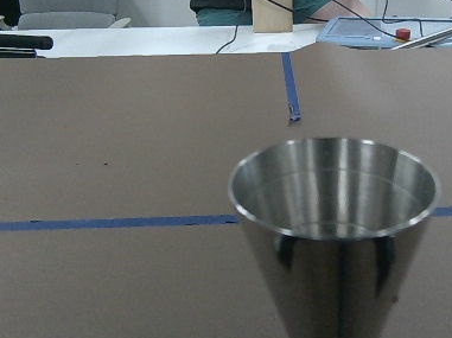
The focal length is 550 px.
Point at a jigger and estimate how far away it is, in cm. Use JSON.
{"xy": [333, 210], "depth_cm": 14.7}
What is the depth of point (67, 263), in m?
0.296
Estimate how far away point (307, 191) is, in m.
0.147
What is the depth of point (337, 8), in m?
1.563
